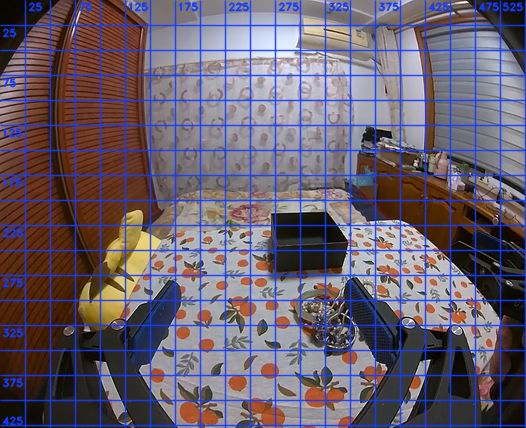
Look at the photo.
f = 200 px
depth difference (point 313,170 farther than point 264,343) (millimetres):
1965
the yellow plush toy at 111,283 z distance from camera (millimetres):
413
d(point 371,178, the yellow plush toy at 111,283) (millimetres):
2169
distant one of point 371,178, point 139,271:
point 371,178
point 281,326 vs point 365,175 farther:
point 365,175
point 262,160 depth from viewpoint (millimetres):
2113
